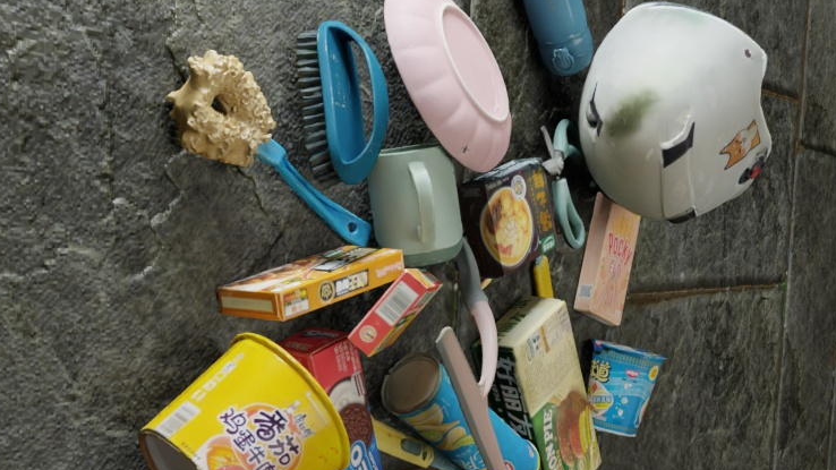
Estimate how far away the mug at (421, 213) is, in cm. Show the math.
Edge pixels: (414, 146), (414, 267)
Real size: about 11.1 cm
Size in pixels = 267 - 146 = 121 px
Focal length: about 1040 px
Depth = focal length * real size / size in pixels = 1040 * 11.1 / 121 = 95.4 cm
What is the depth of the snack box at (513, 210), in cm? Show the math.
Edge pixels: (492, 169), (529, 263)
Real size: about 11.0 cm
Size in pixels = sqrt((529 - 492)^2 + (263 - 169)^2) = 101 px
Depth = focal length * real size / size in pixels = 1040 * 11.0 / 101 = 113.3 cm
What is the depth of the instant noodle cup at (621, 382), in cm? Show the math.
Edge pixels: (629, 347), (610, 433)
Real size: about 11.4 cm
Size in pixels = sqrt((629 - 610)^2 + (433 - 347)^2) = 88 px
Depth = focal length * real size / size in pixels = 1040 * 11.4 / 88 = 134.7 cm
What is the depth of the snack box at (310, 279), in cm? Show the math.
Edge pixels: (222, 312), (401, 253)
Real size: about 16.1 cm
Size in pixels = sqrt((401 - 222)^2 + (312 - 253)^2) = 188 px
Depth = focal length * real size / size in pixels = 1040 * 16.1 / 188 = 89.1 cm
